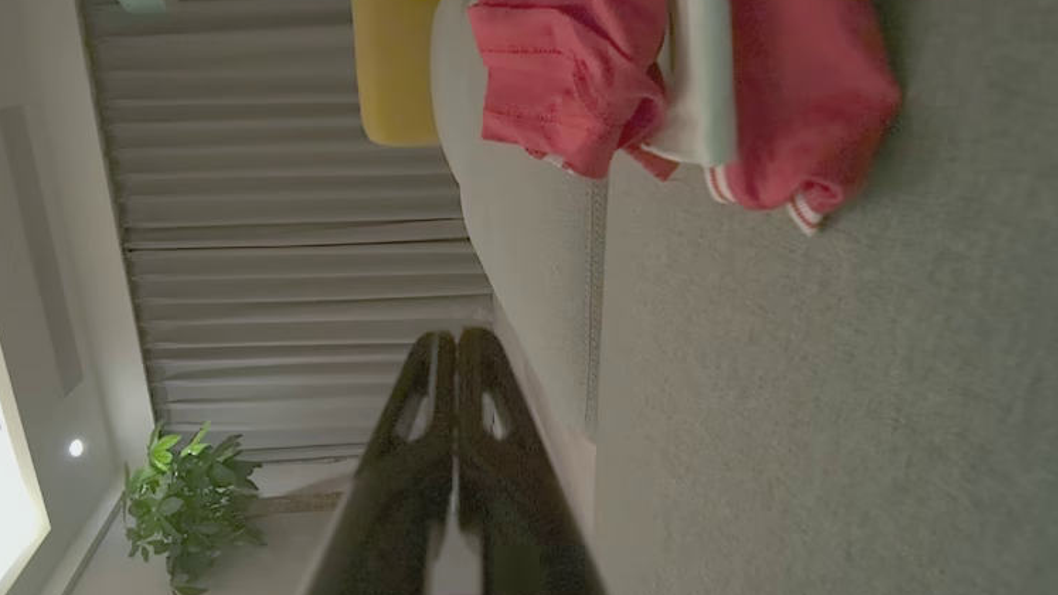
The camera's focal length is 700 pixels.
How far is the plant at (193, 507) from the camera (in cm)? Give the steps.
Real span ≈ 75.1 cm
Edge pixels: (190, 439), (198, 594)
Apparent span = √((198 − 190)² + (594 − 439)²) = 155 px
Depth = focal length × real span ÷ apparent span = 700 × 75.1 ÷ 155 = 339.2 cm
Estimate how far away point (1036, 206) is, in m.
0.12
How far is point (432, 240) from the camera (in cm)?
387.4
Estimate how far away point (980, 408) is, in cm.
13.3
